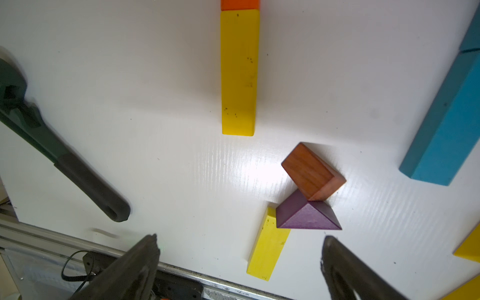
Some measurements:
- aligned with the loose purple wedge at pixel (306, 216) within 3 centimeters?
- no
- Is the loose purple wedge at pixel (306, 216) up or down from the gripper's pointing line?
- down
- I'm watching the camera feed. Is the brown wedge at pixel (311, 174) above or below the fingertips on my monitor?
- above
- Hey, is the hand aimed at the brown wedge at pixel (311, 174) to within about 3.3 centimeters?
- no
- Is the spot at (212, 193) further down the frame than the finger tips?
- no
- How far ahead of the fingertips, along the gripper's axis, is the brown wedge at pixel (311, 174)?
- 6.0 centimeters
